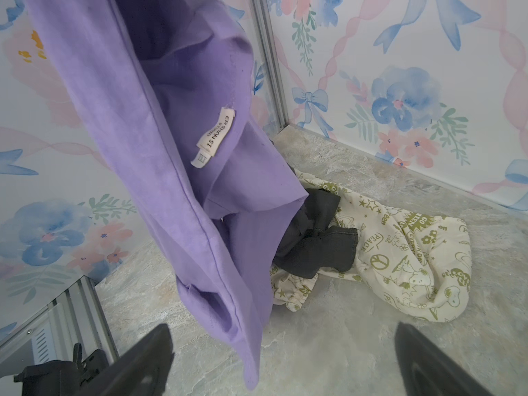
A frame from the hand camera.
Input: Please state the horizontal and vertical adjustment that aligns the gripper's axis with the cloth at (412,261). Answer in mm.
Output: 219 right, 166 down
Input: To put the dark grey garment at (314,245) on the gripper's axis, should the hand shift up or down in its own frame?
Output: down
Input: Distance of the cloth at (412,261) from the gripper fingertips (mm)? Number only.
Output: 365
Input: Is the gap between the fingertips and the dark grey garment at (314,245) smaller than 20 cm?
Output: No
